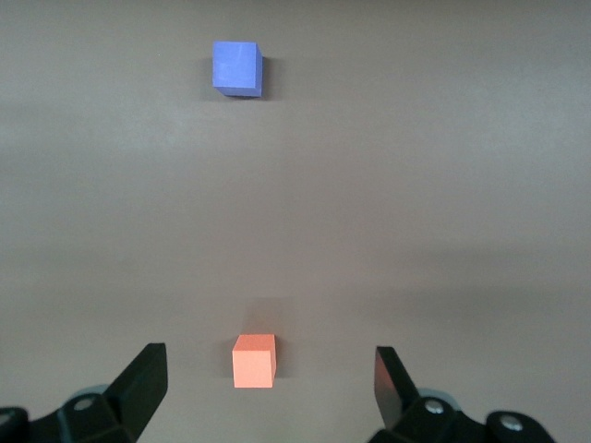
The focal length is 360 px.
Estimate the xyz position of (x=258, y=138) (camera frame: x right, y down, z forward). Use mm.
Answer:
(-61, -130, 551)

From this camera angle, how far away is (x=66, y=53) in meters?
0.539

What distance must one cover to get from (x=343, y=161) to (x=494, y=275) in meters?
0.306

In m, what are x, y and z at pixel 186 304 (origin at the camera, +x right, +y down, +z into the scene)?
(-0.186, 0.136, 0.597)

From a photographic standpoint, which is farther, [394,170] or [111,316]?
[111,316]

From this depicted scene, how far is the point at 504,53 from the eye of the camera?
1.708ft

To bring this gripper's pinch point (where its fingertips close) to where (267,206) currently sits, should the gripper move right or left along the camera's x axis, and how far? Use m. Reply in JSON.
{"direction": "left", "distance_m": 0.037}

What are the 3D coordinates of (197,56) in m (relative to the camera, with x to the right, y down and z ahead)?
(-0.152, -0.250, 0.534)

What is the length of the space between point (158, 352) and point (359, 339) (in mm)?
501

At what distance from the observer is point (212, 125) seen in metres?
0.550

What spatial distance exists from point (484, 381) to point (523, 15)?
57.7 cm

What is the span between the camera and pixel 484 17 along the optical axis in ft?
1.686

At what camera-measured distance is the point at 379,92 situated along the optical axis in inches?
21.06

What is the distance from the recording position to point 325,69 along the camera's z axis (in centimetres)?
53.2

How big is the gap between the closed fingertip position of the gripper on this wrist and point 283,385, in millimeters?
503

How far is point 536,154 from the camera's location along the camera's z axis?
0.541 metres

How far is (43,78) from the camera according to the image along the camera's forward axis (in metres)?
0.546

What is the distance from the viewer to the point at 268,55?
532 millimetres

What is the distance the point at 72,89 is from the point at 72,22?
0.097m

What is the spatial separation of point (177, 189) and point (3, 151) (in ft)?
0.938

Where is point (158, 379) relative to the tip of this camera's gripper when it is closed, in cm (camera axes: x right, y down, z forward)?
(-4.5, 0.3, -2.2)

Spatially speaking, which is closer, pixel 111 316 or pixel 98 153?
pixel 98 153

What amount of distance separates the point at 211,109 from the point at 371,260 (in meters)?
0.344

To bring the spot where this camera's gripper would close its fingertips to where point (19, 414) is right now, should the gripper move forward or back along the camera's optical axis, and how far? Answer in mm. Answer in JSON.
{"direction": "back", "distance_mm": 41}

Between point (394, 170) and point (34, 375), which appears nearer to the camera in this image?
point (394, 170)
